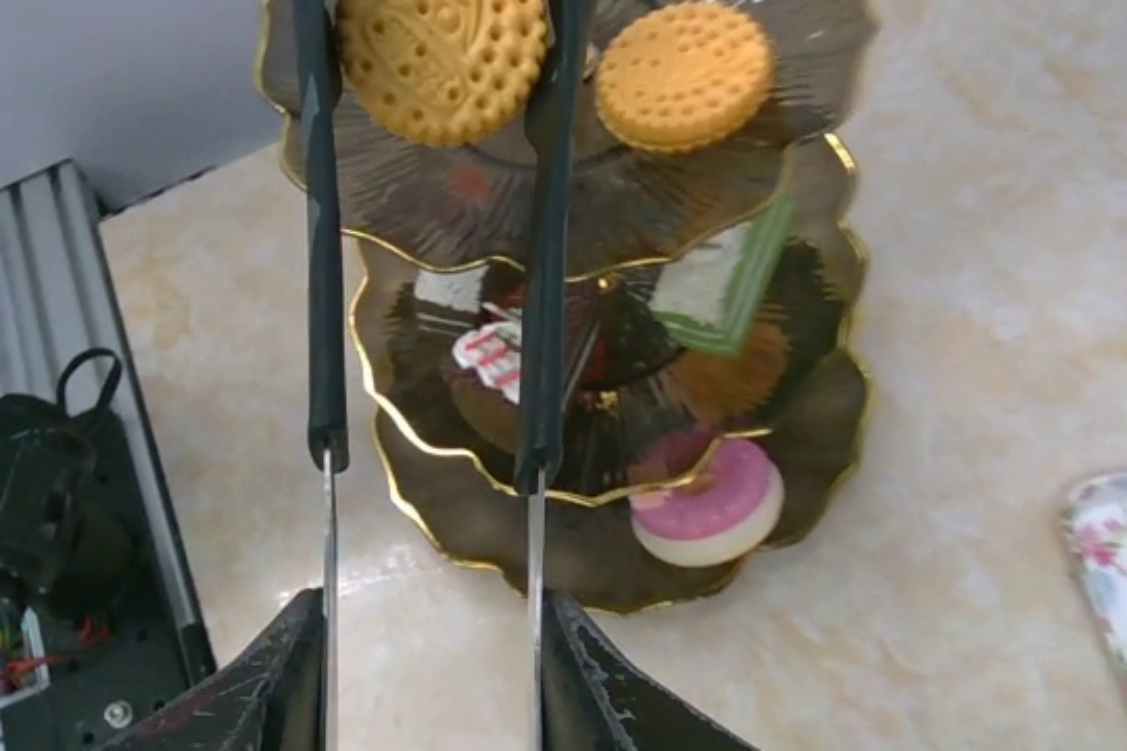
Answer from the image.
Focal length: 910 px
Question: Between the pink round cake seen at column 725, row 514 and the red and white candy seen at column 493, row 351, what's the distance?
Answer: 5.3 inches

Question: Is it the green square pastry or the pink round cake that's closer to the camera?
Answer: The green square pastry

